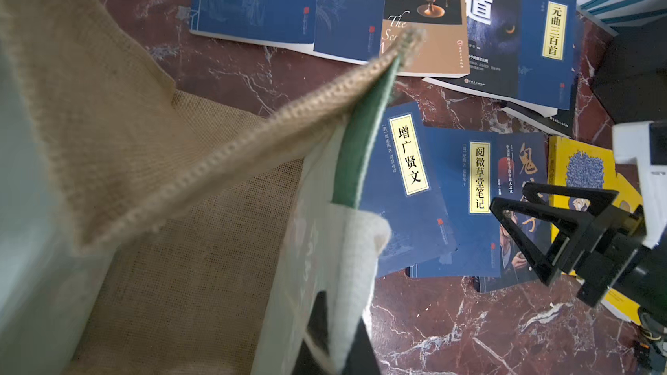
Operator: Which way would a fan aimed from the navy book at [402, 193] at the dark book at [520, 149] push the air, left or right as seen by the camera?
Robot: Right
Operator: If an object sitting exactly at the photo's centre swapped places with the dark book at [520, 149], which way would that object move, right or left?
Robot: Right
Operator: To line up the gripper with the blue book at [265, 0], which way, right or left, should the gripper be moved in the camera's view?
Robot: Left
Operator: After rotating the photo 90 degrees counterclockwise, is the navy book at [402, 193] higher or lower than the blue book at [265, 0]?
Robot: Higher
